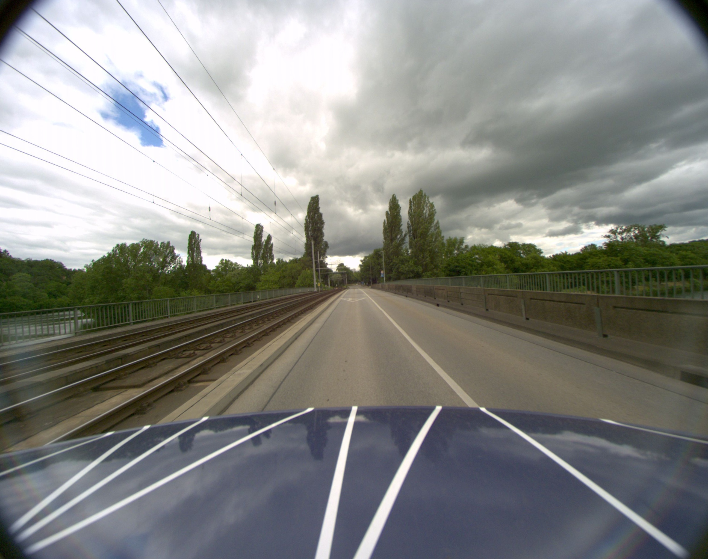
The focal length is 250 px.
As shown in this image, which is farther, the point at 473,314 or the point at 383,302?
the point at 383,302

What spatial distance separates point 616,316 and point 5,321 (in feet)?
47.1

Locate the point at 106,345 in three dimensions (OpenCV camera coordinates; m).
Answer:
(-7.45, 1.88, 7.43)

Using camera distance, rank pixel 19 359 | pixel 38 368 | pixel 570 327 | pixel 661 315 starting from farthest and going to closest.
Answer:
pixel 19 359 > pixel 38 368 > pixel 570 327 > pixel 661 315

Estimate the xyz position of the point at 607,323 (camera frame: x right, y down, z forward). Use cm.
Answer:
(467, 75, 460)

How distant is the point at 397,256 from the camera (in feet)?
233

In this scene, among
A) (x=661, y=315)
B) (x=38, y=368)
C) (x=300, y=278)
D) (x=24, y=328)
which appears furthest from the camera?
(x=300, y=278)

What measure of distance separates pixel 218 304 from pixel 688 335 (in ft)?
65.0

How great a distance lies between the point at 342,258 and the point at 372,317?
4801cm

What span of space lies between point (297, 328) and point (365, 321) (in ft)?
9.53

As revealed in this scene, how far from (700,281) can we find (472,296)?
5.39 m

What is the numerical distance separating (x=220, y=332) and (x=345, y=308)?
7.44m

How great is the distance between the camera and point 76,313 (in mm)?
8478

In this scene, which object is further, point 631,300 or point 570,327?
point 631,300

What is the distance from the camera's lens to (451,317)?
10.2m

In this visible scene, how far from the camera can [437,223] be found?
70.3 metres

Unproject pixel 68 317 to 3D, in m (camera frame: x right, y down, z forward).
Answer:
(-9.54, 1.16, 8.27)

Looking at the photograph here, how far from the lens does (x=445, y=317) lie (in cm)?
1037

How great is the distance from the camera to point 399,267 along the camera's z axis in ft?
227

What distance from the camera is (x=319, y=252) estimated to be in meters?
78.8

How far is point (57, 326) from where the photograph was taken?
7906 mm

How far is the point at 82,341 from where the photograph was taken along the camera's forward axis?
820 cm

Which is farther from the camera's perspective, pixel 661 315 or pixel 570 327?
pixel 570 327
